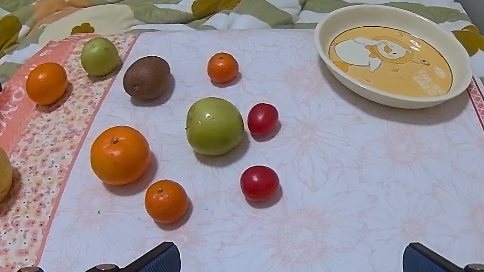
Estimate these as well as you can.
The span of the green apple at [214, 127] from edge to edge is 5.3 centimetres.
The camera is separated from the green apple at [214, 127] by 30.6 centimetres.
